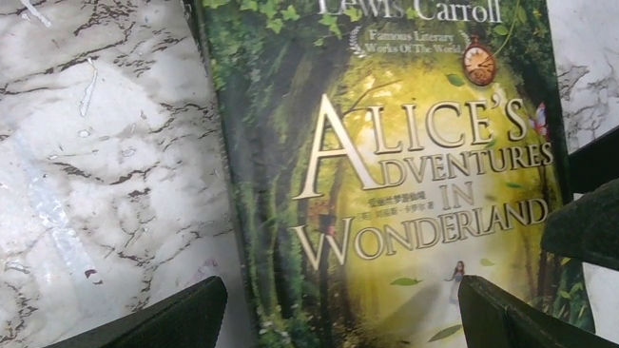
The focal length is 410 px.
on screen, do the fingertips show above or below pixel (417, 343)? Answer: above
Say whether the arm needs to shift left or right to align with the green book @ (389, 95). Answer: right
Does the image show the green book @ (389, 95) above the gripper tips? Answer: yes
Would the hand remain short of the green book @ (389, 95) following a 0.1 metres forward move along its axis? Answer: no
